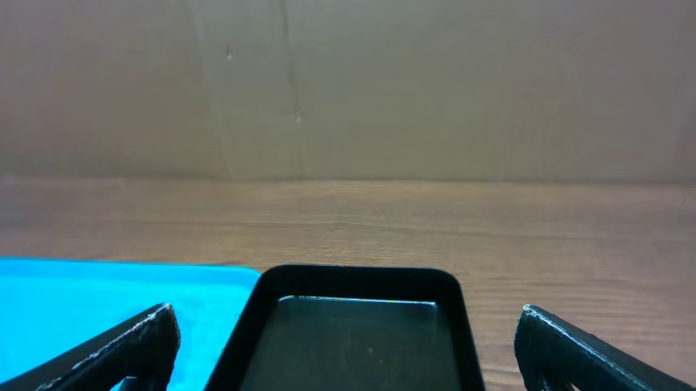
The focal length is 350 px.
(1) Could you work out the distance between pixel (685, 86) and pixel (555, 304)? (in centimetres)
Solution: ~41 cm
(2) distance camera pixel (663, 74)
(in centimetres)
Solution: ~49 cm
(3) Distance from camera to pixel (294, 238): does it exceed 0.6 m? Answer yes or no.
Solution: No
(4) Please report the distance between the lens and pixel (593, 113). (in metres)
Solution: ~0.53 m
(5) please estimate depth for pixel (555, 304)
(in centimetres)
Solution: ~34 cm
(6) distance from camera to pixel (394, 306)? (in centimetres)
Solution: ~35 cm
